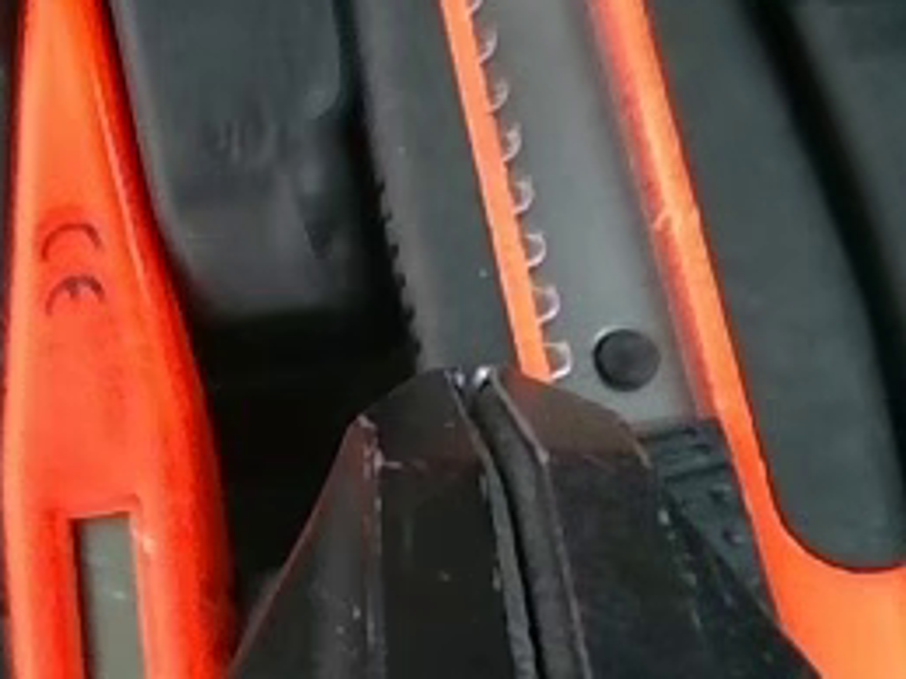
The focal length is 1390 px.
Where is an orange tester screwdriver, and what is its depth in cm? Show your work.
Position in the image: (117, 544)
Opposite edges: (0, 453), (209, 439)
Apparent span = sqrt((209 - 0)**2 + (453 - 439)**2) = 209 px
Actual span ~ 1.6 cm
Depth = focal length * actual span / apparent span = 1390 * 1.6 / 209 = 10.6 cm
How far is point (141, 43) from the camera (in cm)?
11.3
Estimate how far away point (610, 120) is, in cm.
10.9
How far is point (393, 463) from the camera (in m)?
0.086
